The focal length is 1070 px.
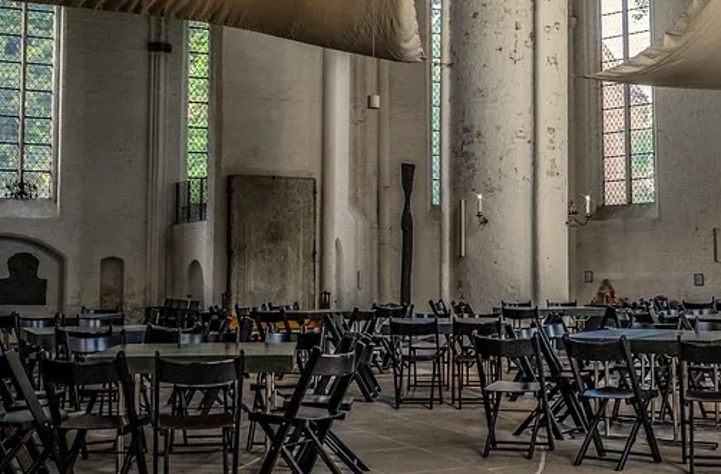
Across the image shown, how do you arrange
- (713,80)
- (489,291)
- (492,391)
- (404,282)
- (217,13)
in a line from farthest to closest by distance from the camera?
(404,282) → (489,291) → (713,80) → (217,13) → (492,391)

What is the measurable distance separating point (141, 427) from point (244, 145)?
12697mm

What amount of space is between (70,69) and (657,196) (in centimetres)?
1185

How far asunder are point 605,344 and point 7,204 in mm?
17329

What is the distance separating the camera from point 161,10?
313 inches

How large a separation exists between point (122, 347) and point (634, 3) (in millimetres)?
17487

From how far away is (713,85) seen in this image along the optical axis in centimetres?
1015

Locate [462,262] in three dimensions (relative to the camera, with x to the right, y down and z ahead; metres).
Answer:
(1.34, 0.34, 14.11)

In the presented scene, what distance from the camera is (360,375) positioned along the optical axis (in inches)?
373

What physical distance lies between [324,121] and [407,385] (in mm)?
8377

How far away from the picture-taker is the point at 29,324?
10233 millimetres

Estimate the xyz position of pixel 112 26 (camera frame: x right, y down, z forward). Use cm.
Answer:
(-495, -424, 2188)

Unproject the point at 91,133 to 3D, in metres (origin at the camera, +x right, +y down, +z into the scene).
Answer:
(-5.31, -2.07, 21.83)

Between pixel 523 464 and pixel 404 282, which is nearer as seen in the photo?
pixel 523 464

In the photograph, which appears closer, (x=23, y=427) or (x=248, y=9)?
(x=23, y=427)

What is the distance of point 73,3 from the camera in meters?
7.44

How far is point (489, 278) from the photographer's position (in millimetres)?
13881

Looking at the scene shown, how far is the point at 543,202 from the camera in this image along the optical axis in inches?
541

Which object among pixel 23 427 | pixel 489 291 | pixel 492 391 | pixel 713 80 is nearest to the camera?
pixel 23 427

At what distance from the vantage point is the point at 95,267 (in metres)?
21.7

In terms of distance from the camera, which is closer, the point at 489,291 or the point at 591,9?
the point at 489,291

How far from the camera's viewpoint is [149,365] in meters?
5.80

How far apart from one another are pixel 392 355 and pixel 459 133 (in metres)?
5.07
